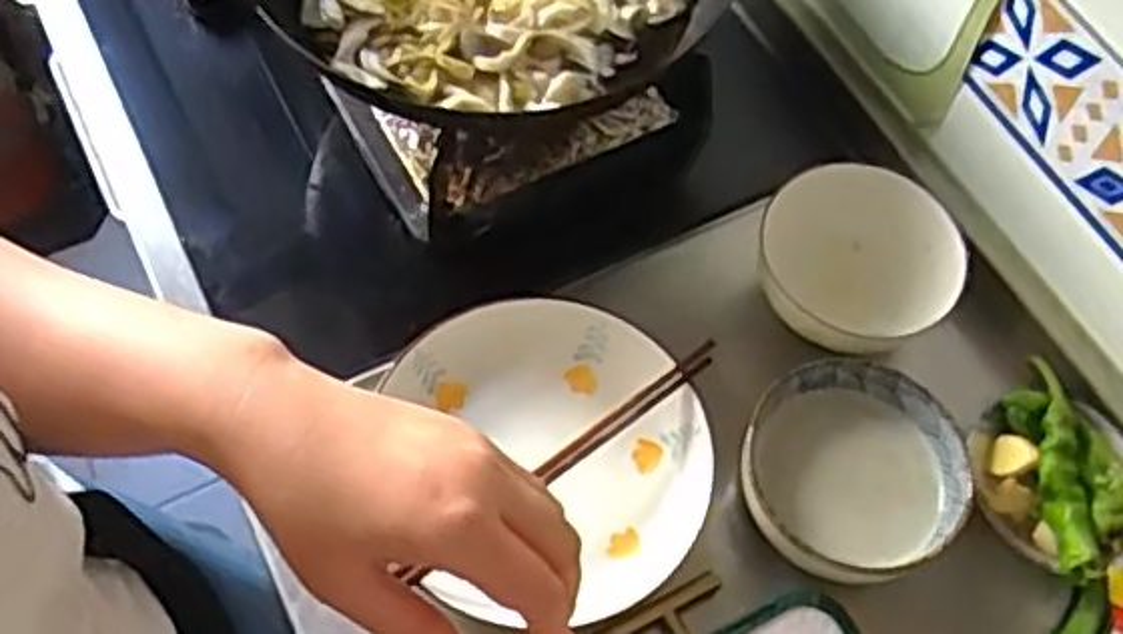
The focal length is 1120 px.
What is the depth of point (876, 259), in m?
0.668
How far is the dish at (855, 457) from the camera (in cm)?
64.0
